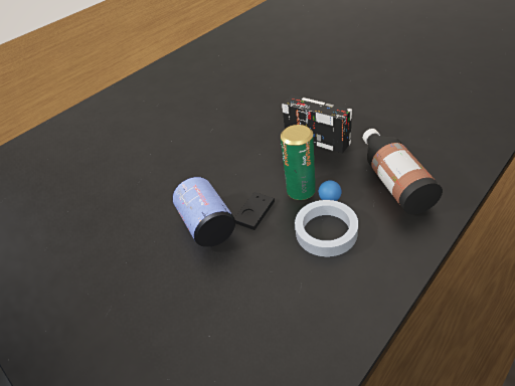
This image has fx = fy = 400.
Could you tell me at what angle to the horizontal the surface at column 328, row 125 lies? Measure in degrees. 90°
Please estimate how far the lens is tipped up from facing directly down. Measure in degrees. 46°
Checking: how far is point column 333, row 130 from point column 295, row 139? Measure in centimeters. 16.9 centimeters
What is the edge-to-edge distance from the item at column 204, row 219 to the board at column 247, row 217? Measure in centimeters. 1.3 centimeters
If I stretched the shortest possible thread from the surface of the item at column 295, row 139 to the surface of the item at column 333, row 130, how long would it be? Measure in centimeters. 10.5 centimeters
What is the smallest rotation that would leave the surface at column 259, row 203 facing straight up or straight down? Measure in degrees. 1°
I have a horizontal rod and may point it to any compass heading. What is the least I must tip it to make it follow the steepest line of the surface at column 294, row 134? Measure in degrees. 0°
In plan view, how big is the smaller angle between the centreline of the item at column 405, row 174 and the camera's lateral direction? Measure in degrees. 75°
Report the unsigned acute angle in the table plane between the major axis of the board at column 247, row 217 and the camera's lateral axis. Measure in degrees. 60°
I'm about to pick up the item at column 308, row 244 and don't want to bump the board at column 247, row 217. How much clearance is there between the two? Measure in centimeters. 6.3 centimeters
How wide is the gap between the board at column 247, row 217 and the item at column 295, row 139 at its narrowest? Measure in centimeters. 2.7 centimeters
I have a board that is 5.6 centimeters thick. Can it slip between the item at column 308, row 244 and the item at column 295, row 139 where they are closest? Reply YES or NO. NO
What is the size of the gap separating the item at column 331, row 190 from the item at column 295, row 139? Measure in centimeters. 1.0 centimeters
